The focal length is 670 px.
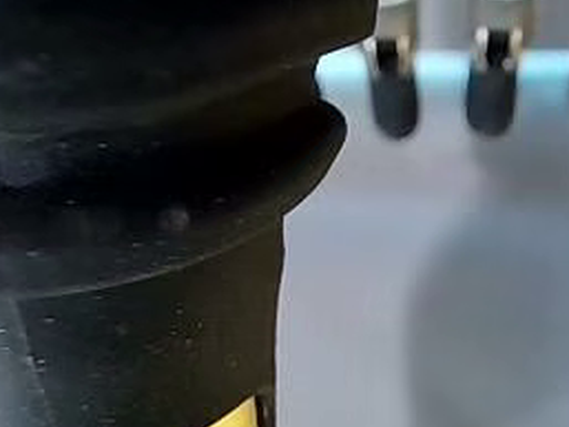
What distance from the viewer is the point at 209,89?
0.207 ft

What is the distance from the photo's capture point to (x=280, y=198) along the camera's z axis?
0.258ft

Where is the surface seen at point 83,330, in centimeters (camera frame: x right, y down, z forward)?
(-2.2, 1.3, 8.1)

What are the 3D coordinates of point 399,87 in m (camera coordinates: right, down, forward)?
(0.032, -0.035, 0.183)

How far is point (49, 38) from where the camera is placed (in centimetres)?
5.6

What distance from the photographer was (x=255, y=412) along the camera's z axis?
101 millimetres

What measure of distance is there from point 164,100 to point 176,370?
0.040 meters

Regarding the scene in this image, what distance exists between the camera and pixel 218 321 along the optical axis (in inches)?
3.44

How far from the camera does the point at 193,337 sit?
8.7 centimetres

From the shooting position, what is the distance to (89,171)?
0.228 ft

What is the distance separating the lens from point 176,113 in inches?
2.64

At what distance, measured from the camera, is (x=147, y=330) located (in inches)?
3.27

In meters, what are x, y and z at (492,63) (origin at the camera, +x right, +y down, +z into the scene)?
(0.057, -0.042, 0.177)
